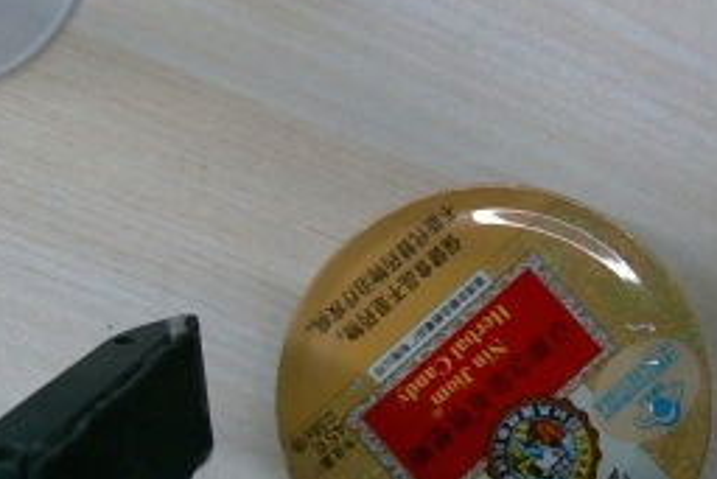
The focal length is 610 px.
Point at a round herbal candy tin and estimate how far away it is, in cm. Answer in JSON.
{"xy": [494, 376], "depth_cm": 9.8}
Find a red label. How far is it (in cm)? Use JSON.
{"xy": [522, 348], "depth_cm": 9.8}
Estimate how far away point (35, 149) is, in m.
0.12
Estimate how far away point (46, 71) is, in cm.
12.5
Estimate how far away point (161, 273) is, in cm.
12.3
